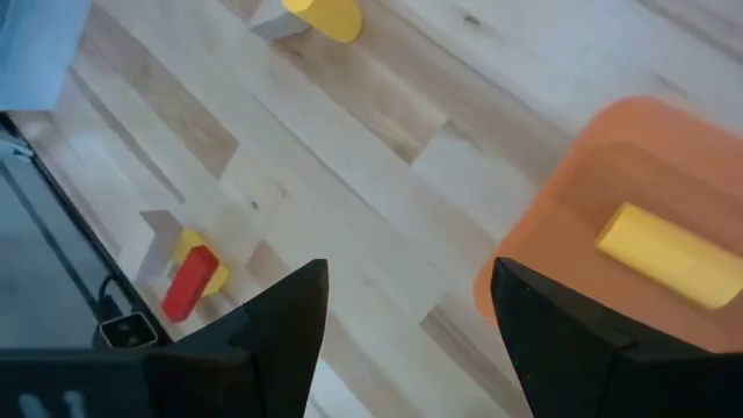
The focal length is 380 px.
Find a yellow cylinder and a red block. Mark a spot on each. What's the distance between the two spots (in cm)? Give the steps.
Yellow cylinder: at (656, 247), depth ≈ 19.8 cm
Red block: at (200, 265), depth ≈ 32.4 cm
Gap across the image ≈ 30.1 cm
Depth gap = 32.4 − 19.8 = 12.6 cm
Straight-line distance = √(gap across the image² + depth gap²) = √(30.1² + 12.6²) = 32.6 cm
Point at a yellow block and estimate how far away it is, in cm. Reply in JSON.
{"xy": [323, 21], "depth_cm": 25.7}
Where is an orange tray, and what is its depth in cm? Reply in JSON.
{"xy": [651, 158], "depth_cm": 21.5}
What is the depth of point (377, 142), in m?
0.29
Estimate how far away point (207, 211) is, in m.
0.38
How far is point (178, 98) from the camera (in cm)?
38.1
